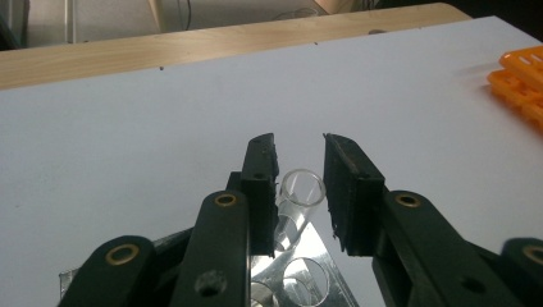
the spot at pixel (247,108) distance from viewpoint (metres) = 0.275
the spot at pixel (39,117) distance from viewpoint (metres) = 0.235
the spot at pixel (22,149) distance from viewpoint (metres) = 0.213
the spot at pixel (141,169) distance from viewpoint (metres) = 0.216
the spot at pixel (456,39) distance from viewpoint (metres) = 0.434
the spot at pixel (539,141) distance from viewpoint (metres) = 0.301
